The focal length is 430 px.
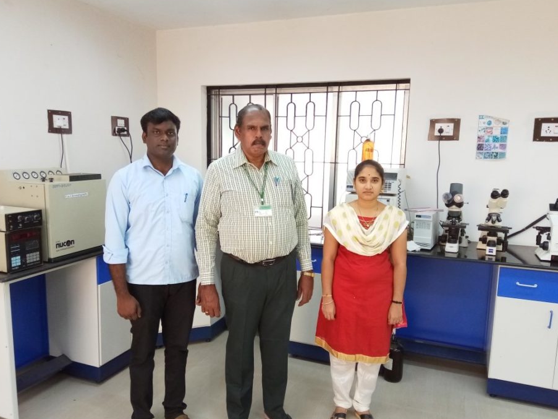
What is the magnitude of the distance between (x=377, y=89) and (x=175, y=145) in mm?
1850

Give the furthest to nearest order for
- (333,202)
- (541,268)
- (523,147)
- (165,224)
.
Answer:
(333,202), (523,147), (541,268), (165,224)

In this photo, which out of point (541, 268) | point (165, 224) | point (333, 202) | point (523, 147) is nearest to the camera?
point (165, 224)

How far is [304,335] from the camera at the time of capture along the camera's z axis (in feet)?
9.96

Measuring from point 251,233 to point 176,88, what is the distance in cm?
228

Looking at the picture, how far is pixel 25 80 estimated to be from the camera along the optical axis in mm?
2614

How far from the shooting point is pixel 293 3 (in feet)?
9.76

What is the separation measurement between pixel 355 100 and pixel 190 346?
2.27 meters

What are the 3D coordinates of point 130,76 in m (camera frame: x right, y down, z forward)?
(-1.20, -1.07, 3.44)

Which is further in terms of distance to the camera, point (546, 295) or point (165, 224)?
point (546, 295)

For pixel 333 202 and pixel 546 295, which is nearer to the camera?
pixel 546 295

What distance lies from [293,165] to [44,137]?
1.72 meters

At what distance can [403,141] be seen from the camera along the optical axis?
3232 millimetres

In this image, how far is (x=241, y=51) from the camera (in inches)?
138

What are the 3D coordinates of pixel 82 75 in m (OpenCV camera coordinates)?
(-1.39, -0.94, 3.01)

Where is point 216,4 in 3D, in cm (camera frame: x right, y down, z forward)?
(-44, -143, 301)

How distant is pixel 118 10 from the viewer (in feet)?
10.3

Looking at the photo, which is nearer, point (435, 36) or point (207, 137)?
point (435, 36)

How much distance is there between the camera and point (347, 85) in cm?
332

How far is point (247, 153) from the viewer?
197 centimetres

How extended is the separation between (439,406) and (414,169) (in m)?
1.58

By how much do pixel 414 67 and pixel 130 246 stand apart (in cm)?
230

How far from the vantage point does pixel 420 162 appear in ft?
10.2
